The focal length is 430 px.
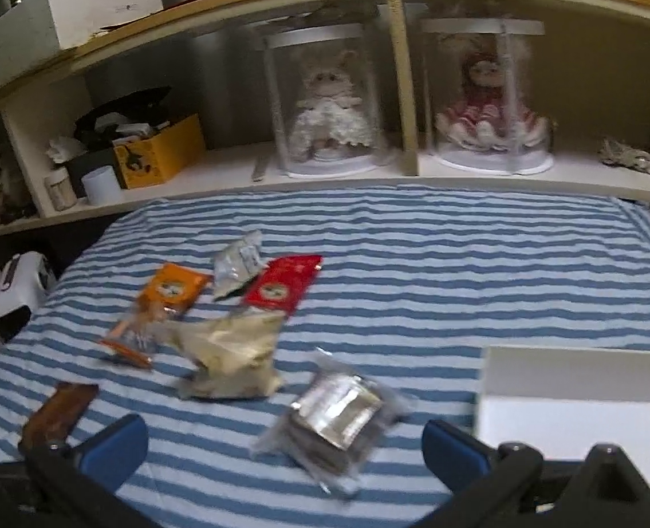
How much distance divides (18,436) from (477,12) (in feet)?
2.223

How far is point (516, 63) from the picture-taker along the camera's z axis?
18.15 inches

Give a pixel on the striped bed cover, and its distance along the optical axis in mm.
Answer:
[488, 276], 389 mm

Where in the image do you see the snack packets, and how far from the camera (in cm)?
[230, 357], 29.2 cm

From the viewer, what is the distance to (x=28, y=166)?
2.154 feet

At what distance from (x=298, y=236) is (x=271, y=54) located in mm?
262

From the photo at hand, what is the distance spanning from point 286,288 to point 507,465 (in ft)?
1.011

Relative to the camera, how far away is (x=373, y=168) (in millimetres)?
592

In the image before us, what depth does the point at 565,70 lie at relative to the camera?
626 millimetres

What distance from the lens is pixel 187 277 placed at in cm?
40.5

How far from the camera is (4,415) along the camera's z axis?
0.951ft

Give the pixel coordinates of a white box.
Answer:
(630, 450)

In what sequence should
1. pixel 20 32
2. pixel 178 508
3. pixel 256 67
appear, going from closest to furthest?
pixel 178 508
pixel 20 32
pixel 256 67

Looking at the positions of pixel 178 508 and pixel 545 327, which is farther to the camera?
pixel 545 327

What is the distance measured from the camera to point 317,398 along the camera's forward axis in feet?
0.882

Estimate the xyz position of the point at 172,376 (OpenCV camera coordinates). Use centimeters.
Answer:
(-12.6, 9.2, 32.9)

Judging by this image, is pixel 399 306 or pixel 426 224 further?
pixel 426 224

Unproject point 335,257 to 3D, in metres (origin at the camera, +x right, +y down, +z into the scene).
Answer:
(0.011, -0.007, 0.435)

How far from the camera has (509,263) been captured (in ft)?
1.303

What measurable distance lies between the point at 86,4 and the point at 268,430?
0.670 m
